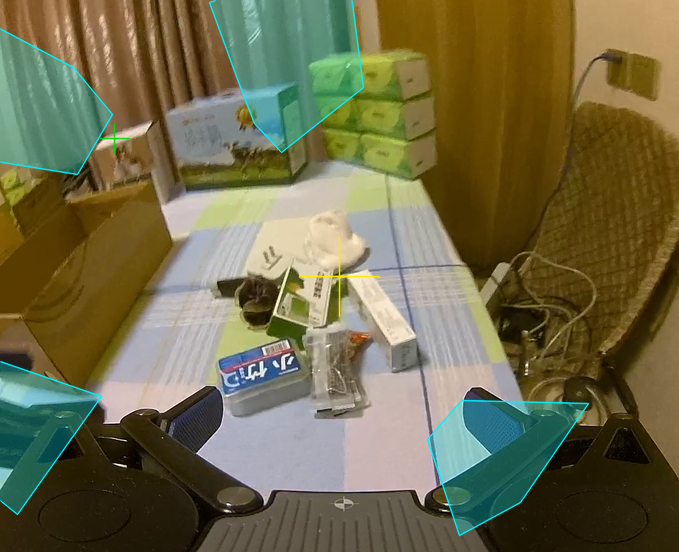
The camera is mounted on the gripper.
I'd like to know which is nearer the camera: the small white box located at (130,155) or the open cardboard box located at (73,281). The open cardboard box is closer.
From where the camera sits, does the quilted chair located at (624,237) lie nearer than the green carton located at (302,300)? no
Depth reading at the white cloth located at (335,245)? 50.2 cm, roughly.
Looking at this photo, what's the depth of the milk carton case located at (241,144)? It's about 72.2 cm away.
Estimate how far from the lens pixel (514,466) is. Somewhere near 6.1 cm.
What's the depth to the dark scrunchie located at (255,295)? I'd estimate 43.9 cm.
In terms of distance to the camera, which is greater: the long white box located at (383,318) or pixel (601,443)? I think the long white box located at (383,318).
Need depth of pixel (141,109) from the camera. Around 146.2 cm.
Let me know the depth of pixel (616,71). It's 53.9 cm away.
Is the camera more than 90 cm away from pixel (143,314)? no
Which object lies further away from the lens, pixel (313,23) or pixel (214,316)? Pixel (313,23) is further away.
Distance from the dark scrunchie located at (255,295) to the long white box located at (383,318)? That's roughly 16.5 cm.
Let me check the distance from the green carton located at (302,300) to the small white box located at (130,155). My estimate is 59.5 cm.
